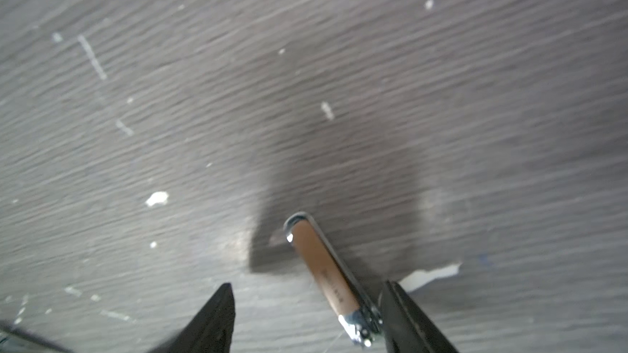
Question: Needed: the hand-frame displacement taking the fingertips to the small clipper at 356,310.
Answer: right: 14 mm / down: 5 mm / back: 3 mm

